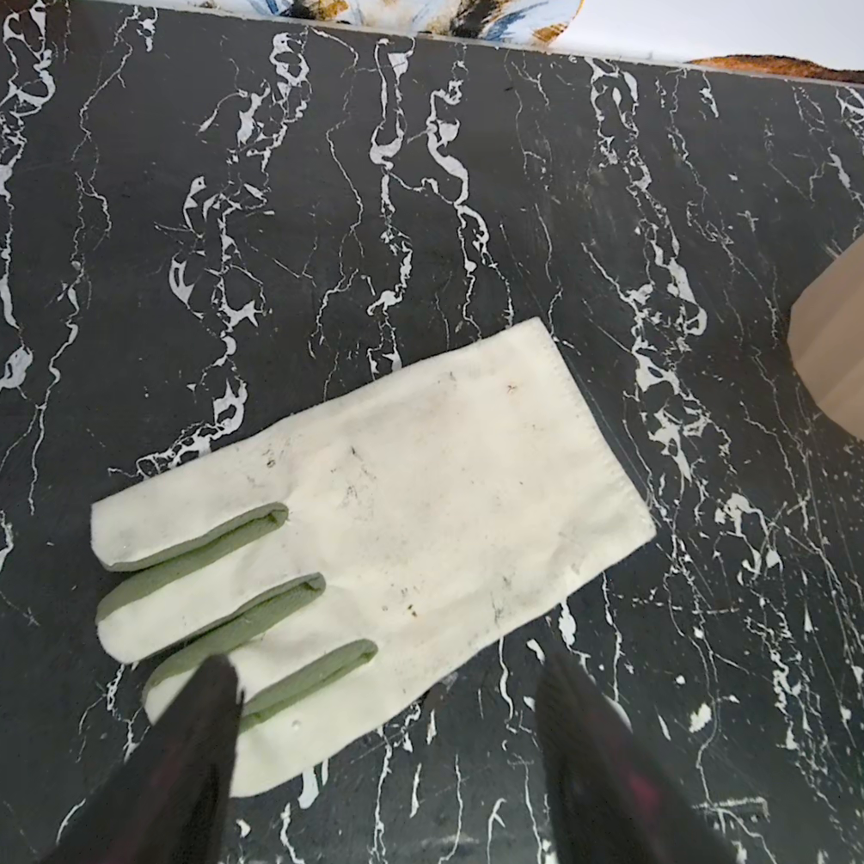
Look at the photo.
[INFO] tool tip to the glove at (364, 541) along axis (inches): 5.8
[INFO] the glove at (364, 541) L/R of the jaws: left
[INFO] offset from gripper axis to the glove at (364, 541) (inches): left: 0.6, then down: 4.2
